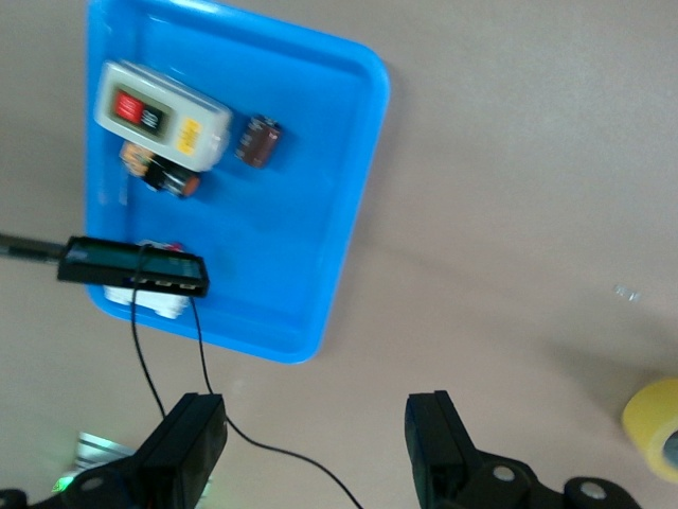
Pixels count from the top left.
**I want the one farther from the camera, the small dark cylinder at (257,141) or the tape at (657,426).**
the tape

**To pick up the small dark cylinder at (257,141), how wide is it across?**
About 2.9 centimeters, judging by the image.

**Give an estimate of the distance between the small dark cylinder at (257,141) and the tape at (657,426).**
Straight line: 50.6 centimeters.

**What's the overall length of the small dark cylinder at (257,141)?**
4.5 centimeters end to end.

